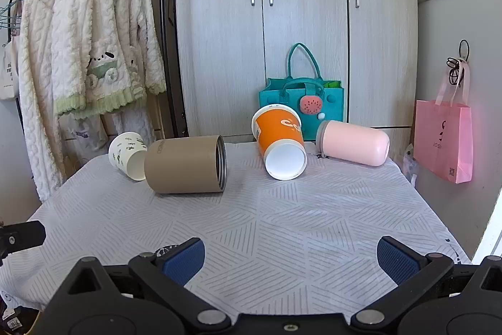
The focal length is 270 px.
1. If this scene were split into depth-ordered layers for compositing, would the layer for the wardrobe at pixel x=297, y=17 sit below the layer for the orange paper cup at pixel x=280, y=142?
Yes
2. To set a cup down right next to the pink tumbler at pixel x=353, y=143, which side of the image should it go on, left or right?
Right
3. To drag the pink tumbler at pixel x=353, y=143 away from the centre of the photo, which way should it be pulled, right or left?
Right
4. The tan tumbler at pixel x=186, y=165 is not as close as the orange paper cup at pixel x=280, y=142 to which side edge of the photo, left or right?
Right
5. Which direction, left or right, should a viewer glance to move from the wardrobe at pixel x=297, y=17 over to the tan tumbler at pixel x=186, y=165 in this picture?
Left
